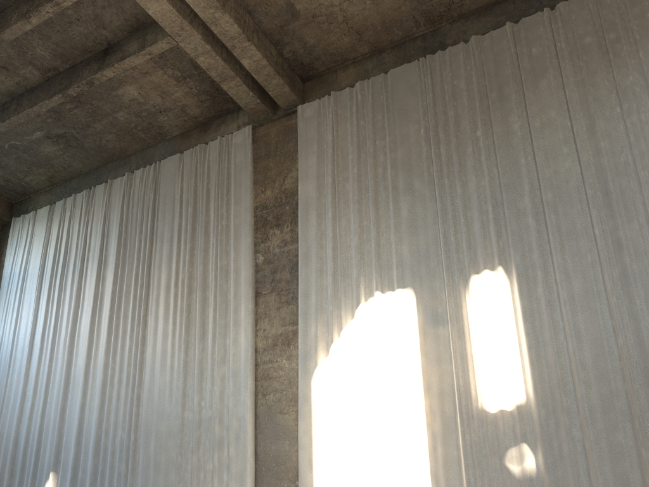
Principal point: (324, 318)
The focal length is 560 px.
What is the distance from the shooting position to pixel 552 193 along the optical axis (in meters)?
8.02

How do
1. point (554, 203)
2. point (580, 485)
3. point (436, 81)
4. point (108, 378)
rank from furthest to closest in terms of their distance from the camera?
point (108, 378), point (436, 81), point (554, 203), point (580, 485)

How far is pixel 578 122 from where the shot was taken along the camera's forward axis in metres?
8.09

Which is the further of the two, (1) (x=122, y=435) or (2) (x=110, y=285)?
(2) (x=110, y=285)

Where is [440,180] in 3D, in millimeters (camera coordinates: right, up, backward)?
(1858, 2223, -8949)

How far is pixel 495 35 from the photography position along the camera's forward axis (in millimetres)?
9243

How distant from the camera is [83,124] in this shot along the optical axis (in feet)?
40.3

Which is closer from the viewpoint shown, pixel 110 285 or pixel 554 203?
pixel 554 203

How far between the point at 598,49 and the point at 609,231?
2.95 meters

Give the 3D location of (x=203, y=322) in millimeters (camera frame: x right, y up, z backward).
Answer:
(-2292, -68, -10519)

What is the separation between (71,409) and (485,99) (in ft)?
32.4

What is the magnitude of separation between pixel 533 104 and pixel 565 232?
2210 millimetres

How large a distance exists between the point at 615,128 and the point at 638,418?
160 inches

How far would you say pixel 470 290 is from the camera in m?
8.18

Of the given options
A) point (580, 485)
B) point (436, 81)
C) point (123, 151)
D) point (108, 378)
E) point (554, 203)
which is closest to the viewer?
point (580, 485)

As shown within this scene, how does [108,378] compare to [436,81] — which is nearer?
[436,81]

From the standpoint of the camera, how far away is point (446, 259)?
8.48m

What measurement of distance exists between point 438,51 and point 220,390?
7.04m

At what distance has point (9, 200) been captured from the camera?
1511cm

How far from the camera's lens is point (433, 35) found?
1005 cm

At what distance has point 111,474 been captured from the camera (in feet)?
34.6

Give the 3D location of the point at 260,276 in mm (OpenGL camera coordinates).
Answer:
(-1188, 784, -10387)

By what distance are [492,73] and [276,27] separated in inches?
153
